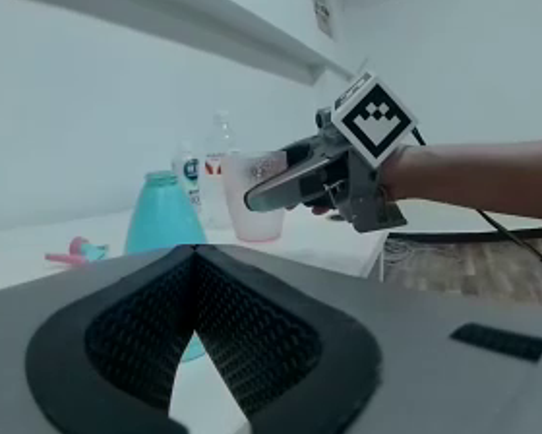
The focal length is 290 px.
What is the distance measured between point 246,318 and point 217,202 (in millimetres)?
486

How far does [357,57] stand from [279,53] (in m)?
1.22

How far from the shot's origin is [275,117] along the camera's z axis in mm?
1487

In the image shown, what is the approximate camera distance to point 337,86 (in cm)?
217.3

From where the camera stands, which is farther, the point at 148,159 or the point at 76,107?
the point at 148,159

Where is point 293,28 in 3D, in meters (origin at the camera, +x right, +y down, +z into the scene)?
(0.162, -0.953, 1.323)

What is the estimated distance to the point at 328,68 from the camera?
1.97 metres

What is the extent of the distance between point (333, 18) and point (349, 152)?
7.799 ft

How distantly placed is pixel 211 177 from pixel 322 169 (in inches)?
12.38

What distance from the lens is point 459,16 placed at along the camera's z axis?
190.2 cm

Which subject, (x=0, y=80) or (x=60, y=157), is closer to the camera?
(x=0, y=80)

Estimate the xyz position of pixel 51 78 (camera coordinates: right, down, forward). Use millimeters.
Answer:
(-524, -301, 513)

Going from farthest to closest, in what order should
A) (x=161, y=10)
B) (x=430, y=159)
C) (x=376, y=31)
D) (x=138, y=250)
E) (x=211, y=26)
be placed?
(x=376, y=31) → (x=211, y=26) → (x=161, y=10) → (x=430, y=159) → (x=138, y=250)

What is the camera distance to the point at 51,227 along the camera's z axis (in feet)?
1.73

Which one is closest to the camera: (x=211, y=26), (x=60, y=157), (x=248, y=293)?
(x=248, y=293)

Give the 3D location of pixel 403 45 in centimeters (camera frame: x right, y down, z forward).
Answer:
(120.0, -132.6, 217.1)

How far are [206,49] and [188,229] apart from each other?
1013 millimetres

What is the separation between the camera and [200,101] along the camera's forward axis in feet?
3.22

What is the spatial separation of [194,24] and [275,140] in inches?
29.21

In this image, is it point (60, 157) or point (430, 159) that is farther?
point (60, 157)

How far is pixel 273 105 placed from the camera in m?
1.46

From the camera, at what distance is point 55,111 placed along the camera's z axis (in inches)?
21.39

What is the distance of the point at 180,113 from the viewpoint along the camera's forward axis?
0.91m
